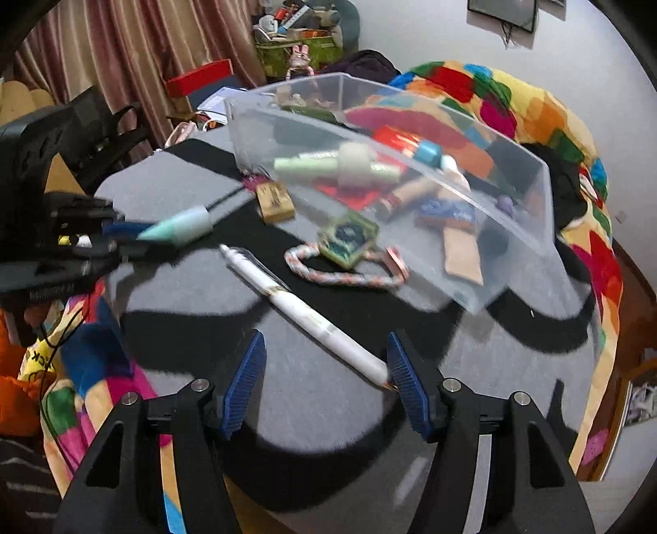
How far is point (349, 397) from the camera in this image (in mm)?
115

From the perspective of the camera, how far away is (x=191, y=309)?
140 mm

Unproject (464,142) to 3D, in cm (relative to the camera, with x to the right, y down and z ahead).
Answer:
(14.3, -13.2, 20.4)

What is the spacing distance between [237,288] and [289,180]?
9.9 centimetres

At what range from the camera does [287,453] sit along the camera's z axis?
0.321ft

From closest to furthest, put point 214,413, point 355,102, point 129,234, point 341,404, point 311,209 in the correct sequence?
point 214,413 < point 341,404 < point 129,234 < point 311,209 < point 355,102

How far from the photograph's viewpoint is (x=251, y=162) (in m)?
0.213

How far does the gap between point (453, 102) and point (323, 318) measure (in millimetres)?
736

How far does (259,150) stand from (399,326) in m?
0.175

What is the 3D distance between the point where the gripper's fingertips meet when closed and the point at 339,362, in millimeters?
13

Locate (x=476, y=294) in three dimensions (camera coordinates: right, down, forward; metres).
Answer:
(0.094, 0.013, 0.134)

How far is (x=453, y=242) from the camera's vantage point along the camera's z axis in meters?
0.124

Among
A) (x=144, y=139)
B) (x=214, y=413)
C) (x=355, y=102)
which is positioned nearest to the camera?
(x=214, y=413)

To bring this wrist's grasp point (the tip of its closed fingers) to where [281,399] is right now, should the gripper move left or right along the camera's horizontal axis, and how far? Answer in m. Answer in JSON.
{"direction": "left", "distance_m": 0.022}

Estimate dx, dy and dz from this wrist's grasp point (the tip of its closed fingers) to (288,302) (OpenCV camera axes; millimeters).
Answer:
(-20, -20, 7)

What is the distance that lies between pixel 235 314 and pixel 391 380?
0.306ft

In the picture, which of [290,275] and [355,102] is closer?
[290,275]

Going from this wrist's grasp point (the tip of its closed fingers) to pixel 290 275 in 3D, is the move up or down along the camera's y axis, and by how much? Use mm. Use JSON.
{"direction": "up", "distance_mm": 35}

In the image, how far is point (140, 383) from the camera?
0.112 metres

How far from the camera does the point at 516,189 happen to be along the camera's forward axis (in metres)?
0.192

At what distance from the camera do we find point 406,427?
0.350 feet

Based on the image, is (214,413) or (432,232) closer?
(214,413)

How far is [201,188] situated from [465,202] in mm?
219

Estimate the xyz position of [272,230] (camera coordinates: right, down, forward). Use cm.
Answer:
(-3.6, -3.1, 18.1)

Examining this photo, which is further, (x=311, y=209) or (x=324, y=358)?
(x=311, y=209)

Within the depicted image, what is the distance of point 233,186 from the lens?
21.4cm

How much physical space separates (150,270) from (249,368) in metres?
0.123
